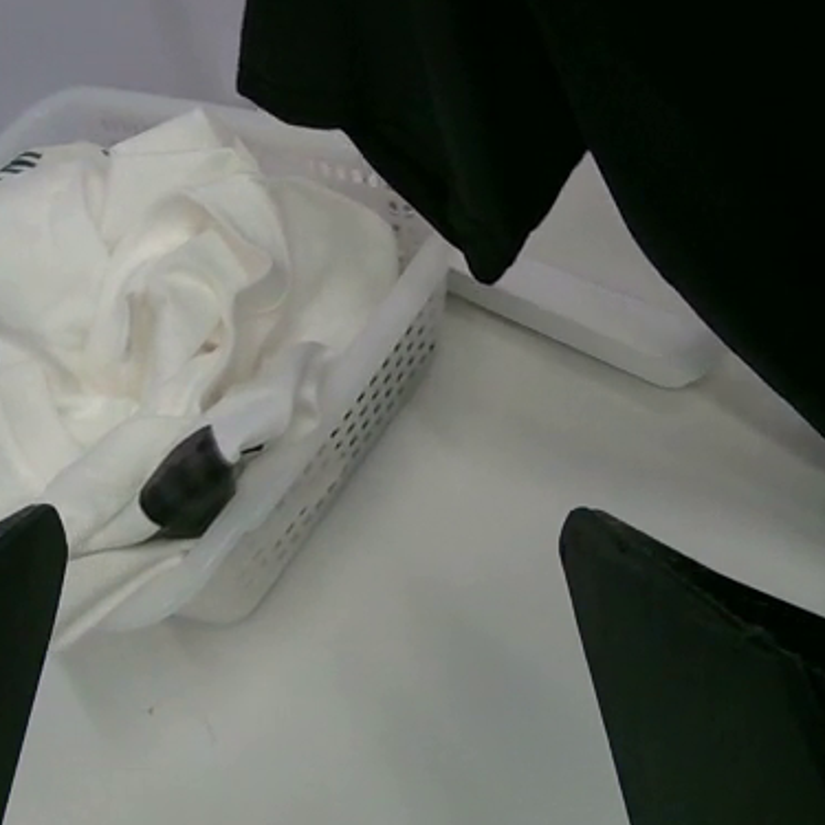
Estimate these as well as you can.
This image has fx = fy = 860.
If you ran np.fliplr on the photo, which side would the cloth at 159,293 appear on, right or left?
(A) left
(B) right
B
If the image were mistakenly rotated a full 360 degrees, which side of centre would the cloth at 159,293 land on, left or right?
(A) left
(B) right
A
